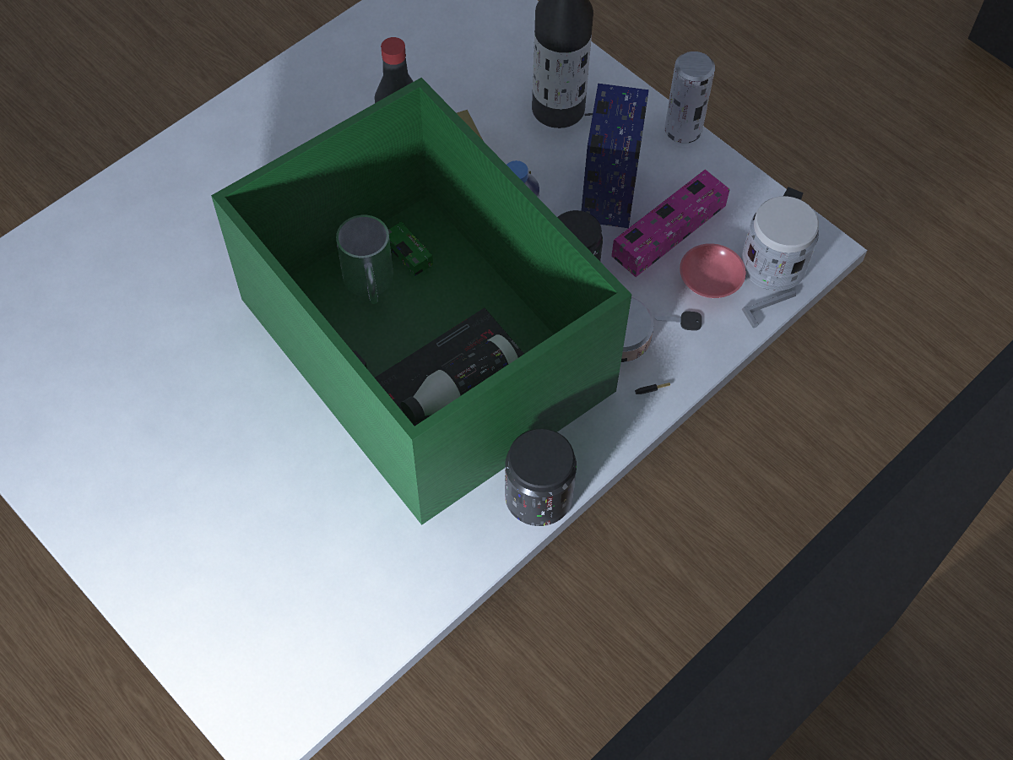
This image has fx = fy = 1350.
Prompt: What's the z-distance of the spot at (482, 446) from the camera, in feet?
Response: Looks like 5.1 feet.

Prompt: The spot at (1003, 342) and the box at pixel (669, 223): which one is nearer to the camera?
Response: Closer: the box at pixel (669, 223)

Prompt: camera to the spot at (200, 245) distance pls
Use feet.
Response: Its depth is about 5.9 feet.

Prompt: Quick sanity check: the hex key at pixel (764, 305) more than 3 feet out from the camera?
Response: Yes

